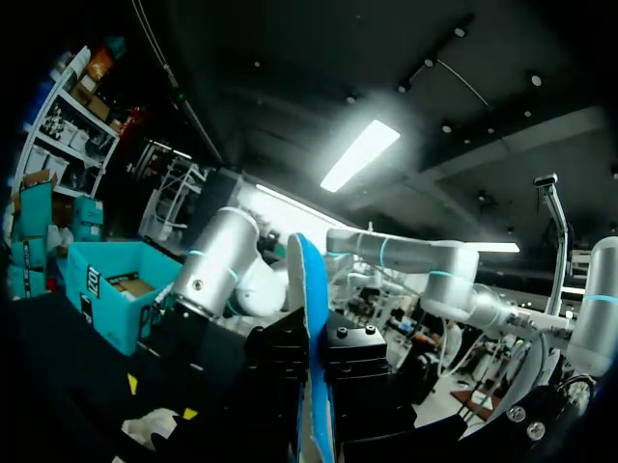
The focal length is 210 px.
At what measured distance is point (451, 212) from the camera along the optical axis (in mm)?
3236

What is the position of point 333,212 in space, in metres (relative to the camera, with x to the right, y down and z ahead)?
(0.477, -0.646, 5.234)

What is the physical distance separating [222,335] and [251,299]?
424 millimetres

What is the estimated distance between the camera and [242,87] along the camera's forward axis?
231.3 centimetres

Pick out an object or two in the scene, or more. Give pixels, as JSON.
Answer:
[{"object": "insole", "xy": [311, 290]}]

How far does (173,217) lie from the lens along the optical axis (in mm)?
3208

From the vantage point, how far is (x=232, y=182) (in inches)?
68.52

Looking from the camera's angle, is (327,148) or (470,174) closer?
(470,174)

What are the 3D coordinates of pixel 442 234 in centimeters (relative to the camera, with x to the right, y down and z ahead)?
(305.6, -6.9, 421.8)

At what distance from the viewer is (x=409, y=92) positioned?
153.4 cm

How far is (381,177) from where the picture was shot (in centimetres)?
330.0

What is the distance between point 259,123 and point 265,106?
1.952 feet

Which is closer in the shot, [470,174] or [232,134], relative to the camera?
[470,174]

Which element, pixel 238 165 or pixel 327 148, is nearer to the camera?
pixel 327 148

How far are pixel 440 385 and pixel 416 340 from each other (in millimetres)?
1529

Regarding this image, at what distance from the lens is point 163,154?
10.140ft

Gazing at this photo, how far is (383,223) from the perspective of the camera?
16.390 ft

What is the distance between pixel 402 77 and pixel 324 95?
41.06 inches
